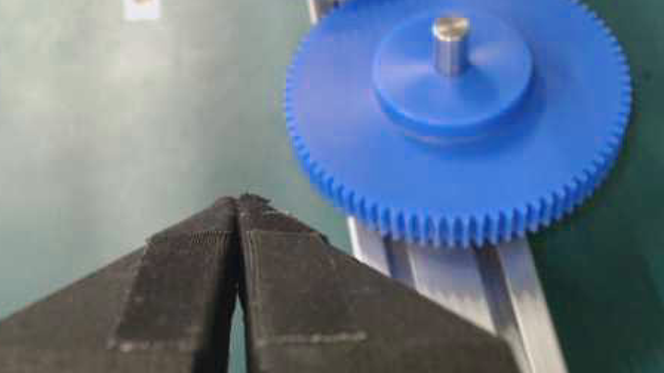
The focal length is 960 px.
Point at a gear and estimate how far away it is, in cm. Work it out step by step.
Position in the image: (458, 101)
Endpoints: (285, 108), (630, 108)
Span in the image = 630 - 285 = 345 px
Real span ≈ 11.7 cm
Distance = focal length × real span / span in the image = 960 × 11.7 / 345 = 32.6 cm
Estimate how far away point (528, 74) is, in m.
0.324
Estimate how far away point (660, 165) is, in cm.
36.2
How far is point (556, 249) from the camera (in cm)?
35.0
